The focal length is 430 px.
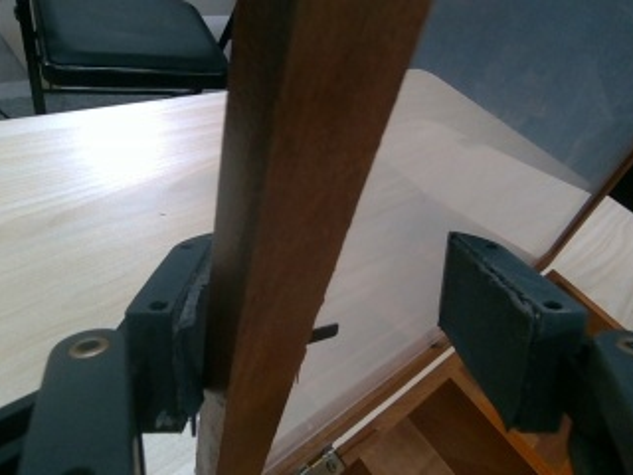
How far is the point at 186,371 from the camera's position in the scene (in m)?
0.072

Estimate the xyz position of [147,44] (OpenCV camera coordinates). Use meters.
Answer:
(-0.366, -0.417, 0.903)

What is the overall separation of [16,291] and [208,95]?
0.256 meters

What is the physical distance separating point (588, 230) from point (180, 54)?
2.740 feet

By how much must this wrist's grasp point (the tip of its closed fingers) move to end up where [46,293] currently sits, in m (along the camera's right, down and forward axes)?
(-0.150, 0.023, 0.111)

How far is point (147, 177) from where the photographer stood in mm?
308

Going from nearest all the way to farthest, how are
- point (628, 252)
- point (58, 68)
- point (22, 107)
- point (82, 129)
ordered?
point (82, 129) < point (628, 252) < point (58, 68) < point (22, 107)

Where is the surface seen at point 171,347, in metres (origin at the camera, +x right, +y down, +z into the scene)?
(-0.023, 0.018, 0.068)

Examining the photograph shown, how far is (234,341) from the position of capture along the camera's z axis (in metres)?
0.061

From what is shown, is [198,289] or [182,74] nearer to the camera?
[198,289]

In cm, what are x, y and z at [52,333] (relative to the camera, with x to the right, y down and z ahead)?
(-13.6, 4.9, 21.2)

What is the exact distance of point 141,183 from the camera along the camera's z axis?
302 millimetres

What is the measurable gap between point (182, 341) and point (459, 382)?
178 mm

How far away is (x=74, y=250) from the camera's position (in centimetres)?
24.8

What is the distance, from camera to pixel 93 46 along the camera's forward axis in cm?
83.9

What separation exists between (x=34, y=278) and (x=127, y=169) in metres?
0.109

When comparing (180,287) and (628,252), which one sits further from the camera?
(628,252)

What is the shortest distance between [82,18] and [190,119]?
0.750 metres

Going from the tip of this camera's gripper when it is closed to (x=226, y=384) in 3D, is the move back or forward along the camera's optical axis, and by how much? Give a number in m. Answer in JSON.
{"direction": "back", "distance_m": 0.046}

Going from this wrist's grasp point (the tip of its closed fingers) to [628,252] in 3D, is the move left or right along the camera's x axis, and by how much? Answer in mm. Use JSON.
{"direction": "right", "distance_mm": 307}

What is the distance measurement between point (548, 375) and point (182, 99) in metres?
0.386

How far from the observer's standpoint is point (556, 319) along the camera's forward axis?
0.223 feet

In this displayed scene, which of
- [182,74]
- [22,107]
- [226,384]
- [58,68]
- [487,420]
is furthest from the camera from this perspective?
[22,107]

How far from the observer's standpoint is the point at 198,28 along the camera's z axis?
102.5 cm

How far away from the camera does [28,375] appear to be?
19.6cm

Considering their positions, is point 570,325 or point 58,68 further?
point 58,68

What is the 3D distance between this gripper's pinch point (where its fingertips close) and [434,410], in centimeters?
15.4
